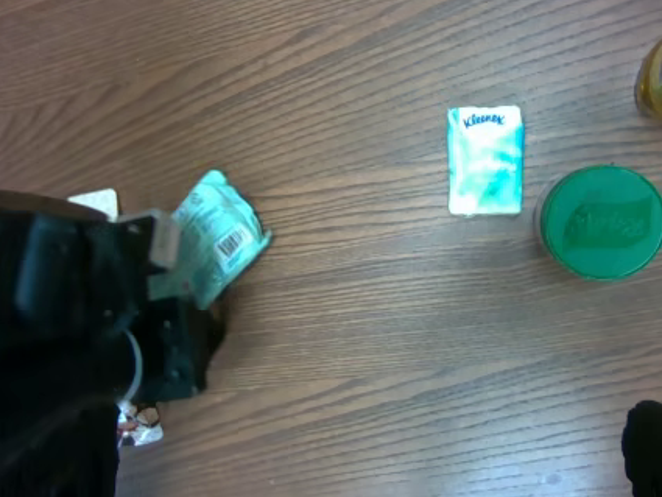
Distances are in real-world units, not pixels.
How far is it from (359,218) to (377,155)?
5.2 centimetres

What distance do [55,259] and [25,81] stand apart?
328 millimetres

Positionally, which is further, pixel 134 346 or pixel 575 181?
pixel 134 346

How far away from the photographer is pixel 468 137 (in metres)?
0.34

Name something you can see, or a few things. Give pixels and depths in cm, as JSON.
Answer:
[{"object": "teal packet", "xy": [217, 239], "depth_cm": 42.0}, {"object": "tissue pack", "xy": [486, 159], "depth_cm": 33.9}, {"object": "green-lidded tub", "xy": [602, 223], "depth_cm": 26.8}]

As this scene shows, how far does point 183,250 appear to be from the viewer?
1.409ft

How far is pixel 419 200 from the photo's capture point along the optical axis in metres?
0.38

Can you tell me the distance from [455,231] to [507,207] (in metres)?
0.05

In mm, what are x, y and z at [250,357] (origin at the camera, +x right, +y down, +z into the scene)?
(-67, 93, 441)

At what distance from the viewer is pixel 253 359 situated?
0.44m

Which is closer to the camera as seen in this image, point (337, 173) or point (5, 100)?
point (337, 173)

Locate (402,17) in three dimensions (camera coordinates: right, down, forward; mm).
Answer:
(55, -175, 377)

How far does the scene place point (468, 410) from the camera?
38.5cm

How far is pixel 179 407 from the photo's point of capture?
0.47 meters

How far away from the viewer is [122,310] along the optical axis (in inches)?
11.96

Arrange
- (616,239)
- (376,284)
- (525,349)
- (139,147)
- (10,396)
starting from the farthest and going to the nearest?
(139,147) → (376,284) → (525,349) → (616,239) → (10,396)

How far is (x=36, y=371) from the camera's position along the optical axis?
26.1 centimetres

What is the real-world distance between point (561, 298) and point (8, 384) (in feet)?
1.10
